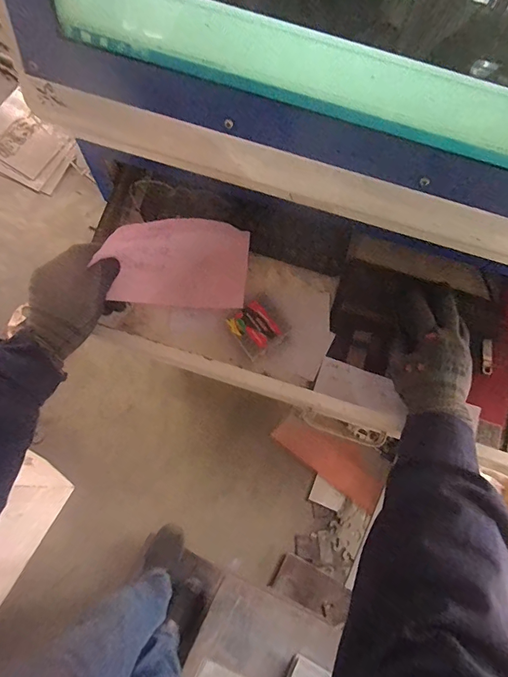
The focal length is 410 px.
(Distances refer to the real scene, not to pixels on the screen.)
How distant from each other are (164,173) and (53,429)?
1313 millimetres

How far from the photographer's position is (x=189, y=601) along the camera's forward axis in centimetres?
123.4

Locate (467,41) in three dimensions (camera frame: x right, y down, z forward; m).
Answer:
(0.338, -0.471, 0.644)

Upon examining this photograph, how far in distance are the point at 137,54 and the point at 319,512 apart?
1.423m

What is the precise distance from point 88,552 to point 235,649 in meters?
0.569

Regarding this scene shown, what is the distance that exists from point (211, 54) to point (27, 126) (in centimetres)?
194.0

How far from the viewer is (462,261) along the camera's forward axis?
0.552m

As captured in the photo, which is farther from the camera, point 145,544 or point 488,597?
point 145,544

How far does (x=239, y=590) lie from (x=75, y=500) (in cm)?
63.6

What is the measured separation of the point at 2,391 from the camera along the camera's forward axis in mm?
382

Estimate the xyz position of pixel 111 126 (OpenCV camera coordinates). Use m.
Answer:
(-0.140, -0.208, 0.399)

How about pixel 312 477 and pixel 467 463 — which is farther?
pixel 312 477

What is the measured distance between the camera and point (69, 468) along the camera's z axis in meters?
1.451

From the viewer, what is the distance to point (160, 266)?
50.1 cm

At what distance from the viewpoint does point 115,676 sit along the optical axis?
671mm

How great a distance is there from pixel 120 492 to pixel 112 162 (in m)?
1.203

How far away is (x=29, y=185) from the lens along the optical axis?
1.801 meters

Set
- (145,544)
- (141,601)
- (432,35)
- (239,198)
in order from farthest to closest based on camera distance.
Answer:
(145,544) > (141,601) > (432,35) > (239,198)

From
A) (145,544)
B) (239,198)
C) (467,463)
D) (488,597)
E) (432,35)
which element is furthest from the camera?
(145,544)

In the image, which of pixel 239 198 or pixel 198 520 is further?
pixel 198 520

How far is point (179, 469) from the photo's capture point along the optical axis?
4.767 feet

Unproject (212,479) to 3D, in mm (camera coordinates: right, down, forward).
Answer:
(-150, 509, 1462)

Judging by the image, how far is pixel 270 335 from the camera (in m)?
0.518
